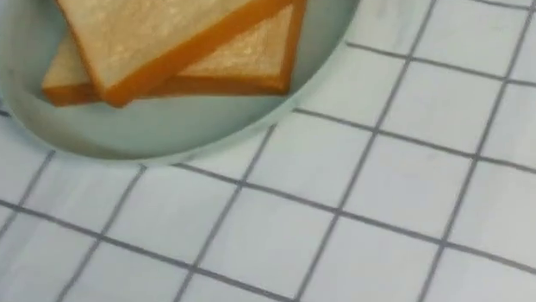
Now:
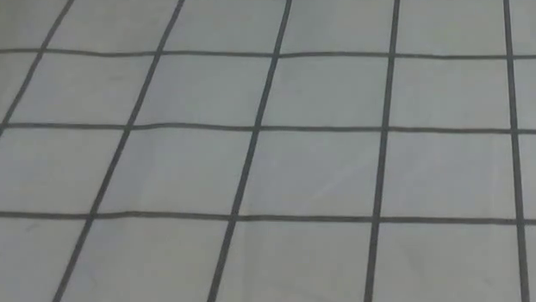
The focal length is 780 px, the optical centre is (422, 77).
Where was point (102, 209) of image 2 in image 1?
[484, 153]
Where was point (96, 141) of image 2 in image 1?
[480, 88]
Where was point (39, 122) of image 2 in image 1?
[436, 61]
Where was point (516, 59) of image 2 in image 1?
out of view
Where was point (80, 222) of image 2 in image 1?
[468, 160]
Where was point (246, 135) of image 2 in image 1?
out of view
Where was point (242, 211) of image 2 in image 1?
out of view
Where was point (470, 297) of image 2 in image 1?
out of view
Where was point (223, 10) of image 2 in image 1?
out of view
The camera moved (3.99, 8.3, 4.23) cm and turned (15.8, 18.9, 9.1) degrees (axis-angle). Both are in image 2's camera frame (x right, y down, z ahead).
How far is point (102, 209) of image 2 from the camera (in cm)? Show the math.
Match in image 1: (484, 153)
Lens distortion: small
With the camera's turn undone = (484, 153) rotated by (-15.8, -18.9, -9.1) degrees = (248, 398)
Disparity in y = 398 - 209 = 189 px
Pixels from centre = 398 - 77 = 321 px
Depth = (focal length · move down - pixels from centre · move ahead) / disparity = (780 · 8.3 - 321 · 4.23) / 189 = (6474 - 1357.83) / 189 = 5116.17 / 189 = 27.1 cm
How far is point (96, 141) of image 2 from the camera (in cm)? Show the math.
Match in image 1: (480, 88)
Lens distortion: small
With the camera's turn undone = (480, 88) rotated by (-15.8, -18.9, -9.1) degrees = (234, 326)
Disparity in y = 326 - 141 = 185 px
Pixels from centre = 326 - 77 = 249 px
Depth = (focal length · move down - pixels from centre · move ahead) / disparity = (780 · 8.3 - 249 · 4.23) / 185 = (6474 - 1053.27) / 185 = 5420.73 / 185 = 29.3 cm
